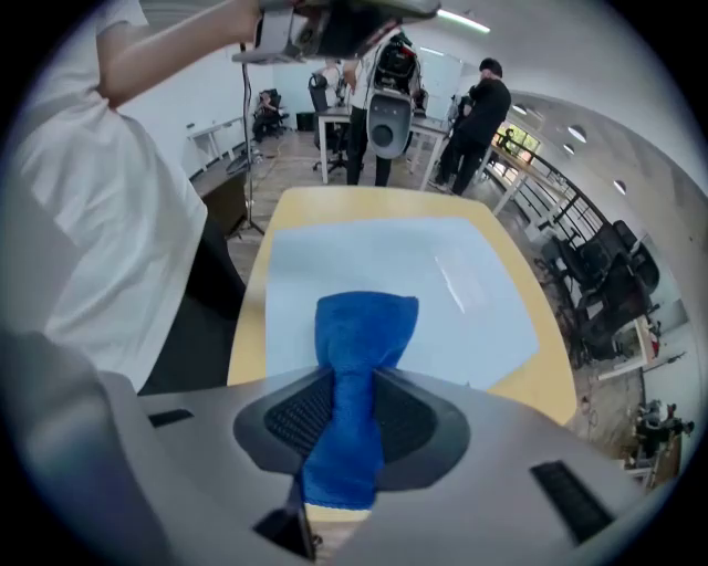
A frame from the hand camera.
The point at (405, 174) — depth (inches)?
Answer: roughly 85.2 in
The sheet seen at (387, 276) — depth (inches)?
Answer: roughly 7.6 in
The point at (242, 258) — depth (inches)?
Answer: roughly 47.1 in
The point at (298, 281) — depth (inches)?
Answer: roughly 7.1 in
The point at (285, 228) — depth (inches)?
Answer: roughly 12.7 in
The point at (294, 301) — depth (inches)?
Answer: roughly 6.7 in
